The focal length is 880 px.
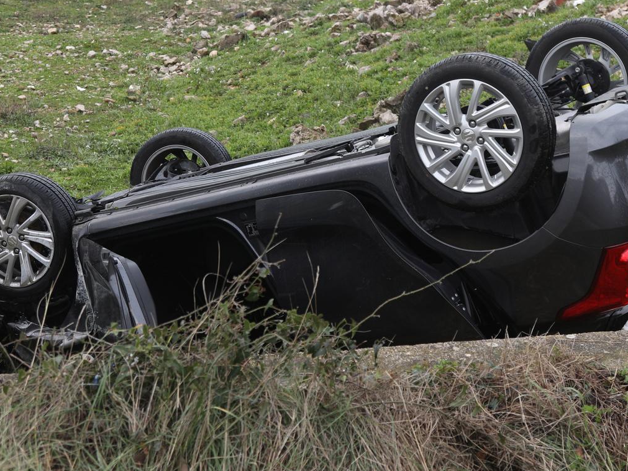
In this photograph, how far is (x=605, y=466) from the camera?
2.96 metres

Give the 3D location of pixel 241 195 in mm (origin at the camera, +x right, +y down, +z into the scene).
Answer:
(-325, -182, 3997)

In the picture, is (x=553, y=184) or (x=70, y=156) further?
(x=70, y=156)

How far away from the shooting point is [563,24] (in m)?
4.79

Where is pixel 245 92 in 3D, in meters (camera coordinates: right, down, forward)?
(-0.88, -1.82, 11.21)

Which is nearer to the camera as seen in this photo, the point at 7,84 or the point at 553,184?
the point at 553,184

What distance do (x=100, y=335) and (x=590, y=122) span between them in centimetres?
237

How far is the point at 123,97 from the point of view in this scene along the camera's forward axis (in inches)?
471

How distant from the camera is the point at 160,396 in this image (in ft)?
9.49

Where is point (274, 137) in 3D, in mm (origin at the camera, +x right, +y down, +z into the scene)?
(-419, -1052, 9463)

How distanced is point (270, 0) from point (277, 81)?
643cm

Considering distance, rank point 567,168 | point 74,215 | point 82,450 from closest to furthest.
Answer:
point 82,450, point 567,168, point 74,215

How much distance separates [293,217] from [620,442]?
1629 millimetres

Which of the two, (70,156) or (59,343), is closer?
(59,343)

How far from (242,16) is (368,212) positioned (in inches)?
495

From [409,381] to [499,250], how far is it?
28.6 inches

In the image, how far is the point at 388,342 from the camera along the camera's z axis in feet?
12.9

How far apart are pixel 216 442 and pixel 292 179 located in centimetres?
140

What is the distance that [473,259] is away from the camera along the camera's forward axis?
12.0 feet

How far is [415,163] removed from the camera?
368cm

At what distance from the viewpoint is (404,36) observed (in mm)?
11522

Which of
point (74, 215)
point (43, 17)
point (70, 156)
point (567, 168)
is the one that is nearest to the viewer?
point (567, 168)

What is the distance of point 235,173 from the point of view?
480 cm
